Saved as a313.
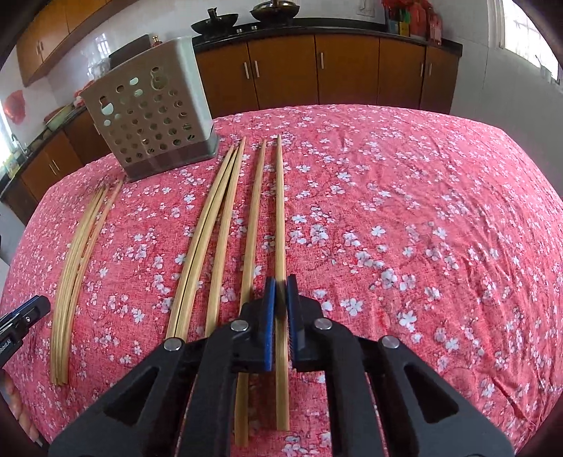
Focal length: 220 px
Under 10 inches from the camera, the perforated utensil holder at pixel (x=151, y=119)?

yes

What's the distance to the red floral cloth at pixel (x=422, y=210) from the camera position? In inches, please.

about 5.9 inches

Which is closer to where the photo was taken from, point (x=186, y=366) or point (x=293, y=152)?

point (x=186, y=366)

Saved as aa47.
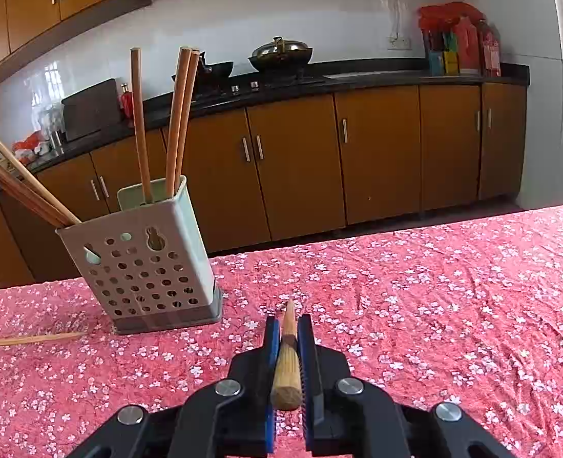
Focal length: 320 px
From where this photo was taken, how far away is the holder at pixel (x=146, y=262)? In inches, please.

about 10.6 inches

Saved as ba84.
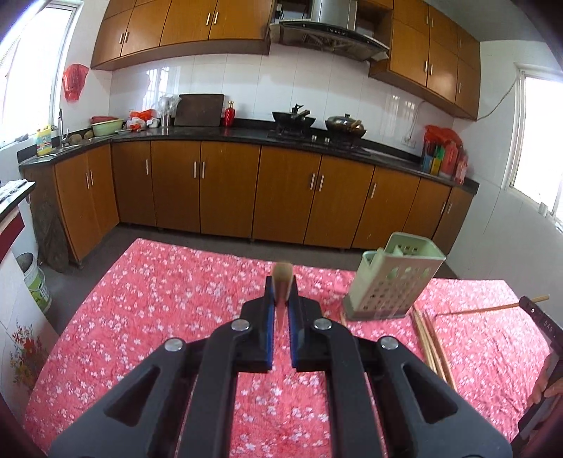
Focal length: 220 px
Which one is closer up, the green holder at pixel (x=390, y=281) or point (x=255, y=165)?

the green holder at pixel (x=390, y=281)

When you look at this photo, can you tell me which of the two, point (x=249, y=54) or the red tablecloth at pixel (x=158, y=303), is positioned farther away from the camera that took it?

point (x=249, y=54)

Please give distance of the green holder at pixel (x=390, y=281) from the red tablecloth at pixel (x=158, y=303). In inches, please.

about 14.0 inches

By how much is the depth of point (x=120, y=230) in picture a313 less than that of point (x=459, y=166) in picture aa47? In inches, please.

49.4 inches

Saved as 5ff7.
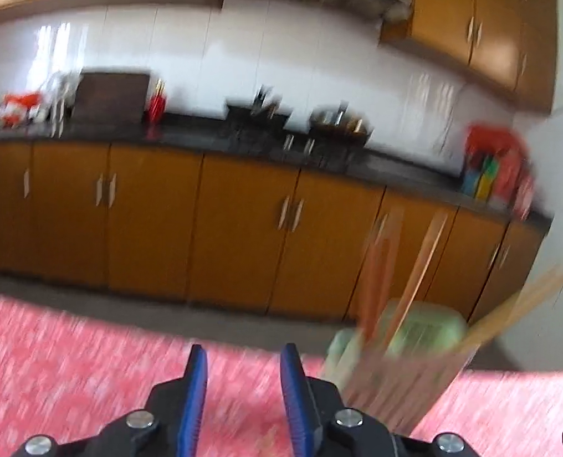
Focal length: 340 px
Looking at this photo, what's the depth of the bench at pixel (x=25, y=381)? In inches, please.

about 10.2 inches

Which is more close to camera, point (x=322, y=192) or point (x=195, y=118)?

point (x=322, y=192)

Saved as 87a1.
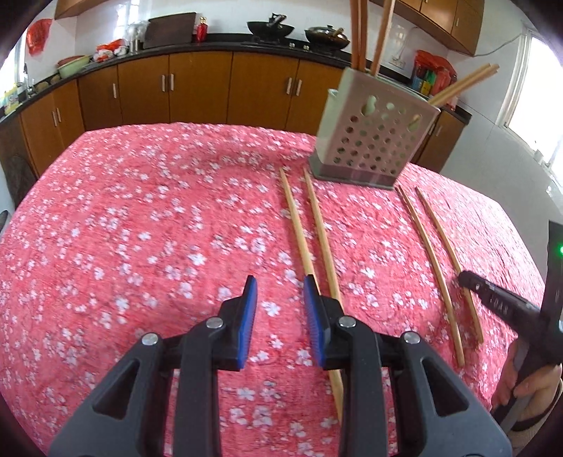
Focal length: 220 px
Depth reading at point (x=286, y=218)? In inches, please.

about 8.1 inches

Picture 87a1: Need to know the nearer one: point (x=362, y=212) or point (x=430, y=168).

point (x=362, y=212)

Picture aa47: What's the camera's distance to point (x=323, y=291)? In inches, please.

about 12.9 inches

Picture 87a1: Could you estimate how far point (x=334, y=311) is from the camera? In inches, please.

about 3.4 inches

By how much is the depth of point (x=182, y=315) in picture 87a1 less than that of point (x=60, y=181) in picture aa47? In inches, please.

45.1 inches

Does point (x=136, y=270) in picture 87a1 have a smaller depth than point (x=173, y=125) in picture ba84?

yes

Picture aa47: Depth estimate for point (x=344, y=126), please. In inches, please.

about 51.5 inches

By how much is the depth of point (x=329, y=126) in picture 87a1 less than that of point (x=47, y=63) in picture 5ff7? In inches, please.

49.0 inches

